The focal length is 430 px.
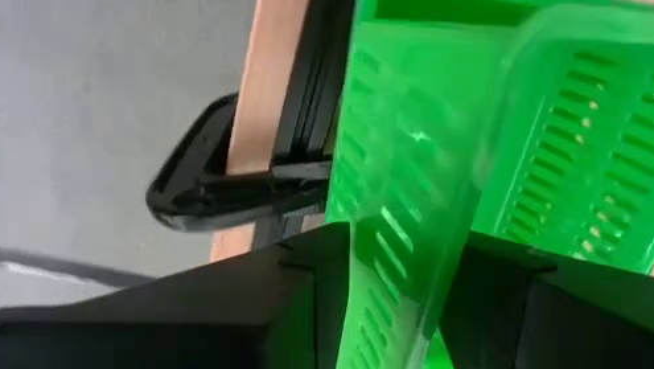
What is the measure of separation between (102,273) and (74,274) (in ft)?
0.24

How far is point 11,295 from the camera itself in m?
1.18

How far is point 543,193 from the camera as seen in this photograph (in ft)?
0.54

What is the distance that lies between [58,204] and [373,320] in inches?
44.03

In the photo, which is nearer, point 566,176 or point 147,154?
point 566,176

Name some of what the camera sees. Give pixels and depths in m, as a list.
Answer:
- slotted green wall (402, 255): 0.089 m

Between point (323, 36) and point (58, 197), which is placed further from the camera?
point (58, 197)

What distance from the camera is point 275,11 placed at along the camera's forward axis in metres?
0.14

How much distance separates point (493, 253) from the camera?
0.225ft

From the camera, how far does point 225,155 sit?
17.7cm

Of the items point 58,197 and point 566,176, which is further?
point 58,197

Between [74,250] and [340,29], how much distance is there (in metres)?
1.16

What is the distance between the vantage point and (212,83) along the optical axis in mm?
873

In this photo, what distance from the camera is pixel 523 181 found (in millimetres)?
172

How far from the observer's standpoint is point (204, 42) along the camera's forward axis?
0.83 m

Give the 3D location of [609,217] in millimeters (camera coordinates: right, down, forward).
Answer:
(99, 12, 144)

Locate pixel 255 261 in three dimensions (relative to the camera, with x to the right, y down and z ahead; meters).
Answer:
(-0.010, 0.011, 0.065)

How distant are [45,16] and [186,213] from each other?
881mm
